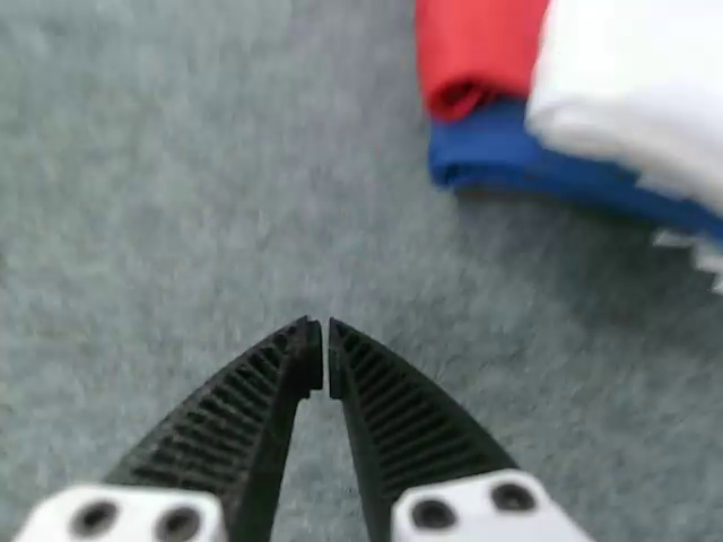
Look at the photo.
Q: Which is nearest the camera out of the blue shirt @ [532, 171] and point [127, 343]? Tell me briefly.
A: Going with the blue shirt @ [532, 171].
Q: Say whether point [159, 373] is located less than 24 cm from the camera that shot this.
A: yes
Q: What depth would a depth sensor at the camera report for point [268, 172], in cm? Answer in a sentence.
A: It's about 18.3 cm away.
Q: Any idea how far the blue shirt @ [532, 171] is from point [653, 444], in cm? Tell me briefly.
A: Somewhere around 10.8 cm.
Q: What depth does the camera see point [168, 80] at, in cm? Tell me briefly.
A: 18.7 cm, roughly.
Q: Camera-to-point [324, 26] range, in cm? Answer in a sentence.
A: That's 19.9 cm.
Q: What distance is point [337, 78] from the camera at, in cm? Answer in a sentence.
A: It's about 19.4 cm away.
